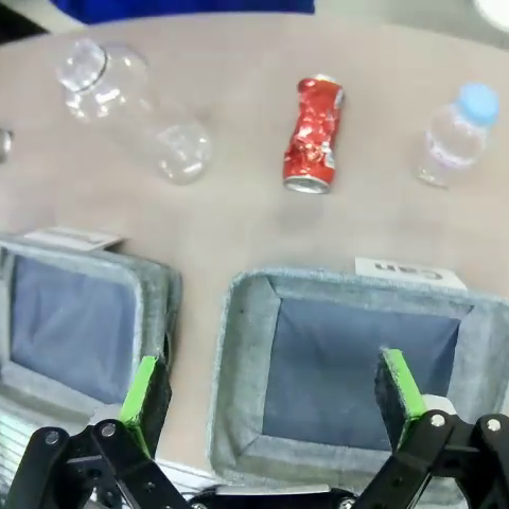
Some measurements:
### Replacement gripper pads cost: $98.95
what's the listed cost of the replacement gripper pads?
The replacement gripper pads cost $98.95.

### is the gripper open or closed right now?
The gripper is open.

### Report the point-to-point distance between the red can at <311, 135> and the basket at <241, 362>. (Unit: centimeters)
Roughly 25.4 cm

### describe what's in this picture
A black gripper with green-lined fingers is over two grey fabric bins on a table, with a crushed red can, a clear bottle with a blue cap and another clear plastic container lying beyond them.

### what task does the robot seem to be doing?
Probably sorting cans and bottles into bins

### the red can at <311, 135>, width
(Unit: centimeters)
Roughly 4.6 cm

